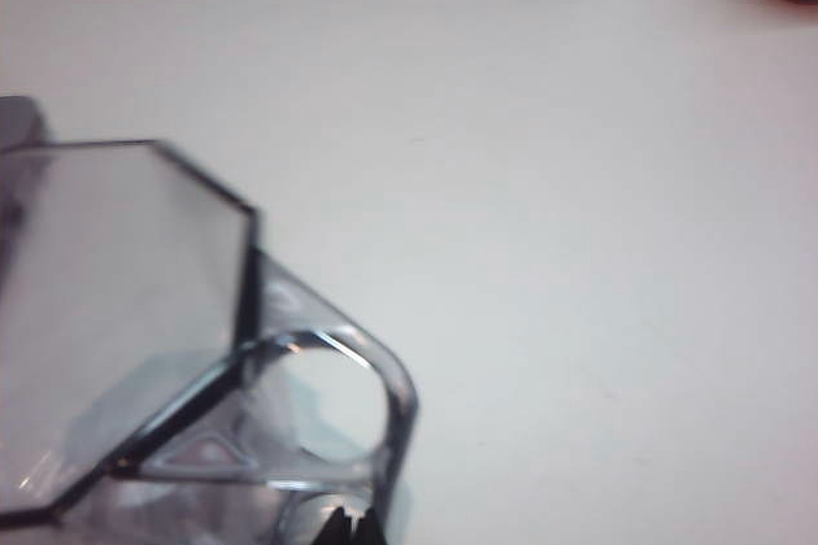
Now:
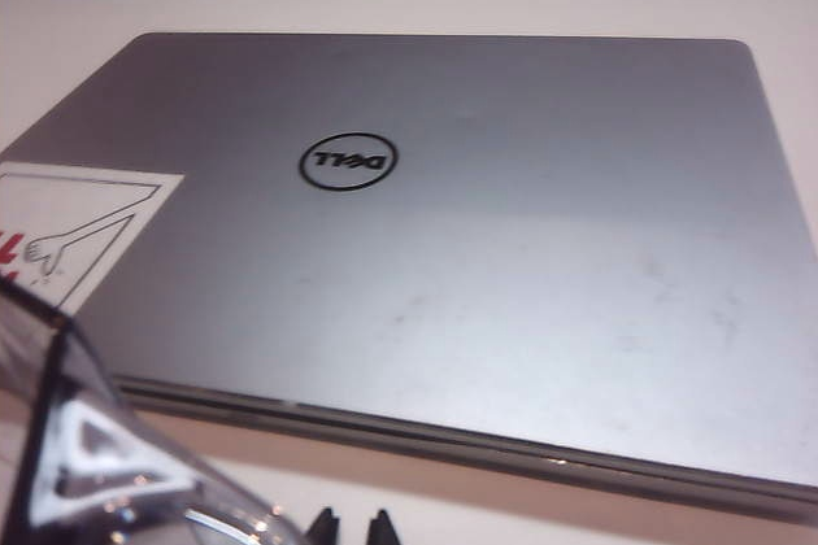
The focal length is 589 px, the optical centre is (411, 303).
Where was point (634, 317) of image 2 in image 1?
out of view
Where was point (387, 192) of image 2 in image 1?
out of view
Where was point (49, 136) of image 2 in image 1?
out of view
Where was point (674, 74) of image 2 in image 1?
out of view
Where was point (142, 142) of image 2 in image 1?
out of view
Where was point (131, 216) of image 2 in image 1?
out of view
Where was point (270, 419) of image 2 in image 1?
out of view
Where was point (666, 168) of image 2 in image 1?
out of view
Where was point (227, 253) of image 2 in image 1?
out of view
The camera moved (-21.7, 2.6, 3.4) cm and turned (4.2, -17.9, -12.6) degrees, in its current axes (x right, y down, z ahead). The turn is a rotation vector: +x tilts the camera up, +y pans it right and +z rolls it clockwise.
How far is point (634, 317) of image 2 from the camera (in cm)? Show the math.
Same point in image 1: out of view, so can't triangulate
Estimated depth ~ 17.2 cm
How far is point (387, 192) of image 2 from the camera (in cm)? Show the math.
Same point in image 1: out of view, so can't triangulate
Estimated depth ~ 22.1 cm
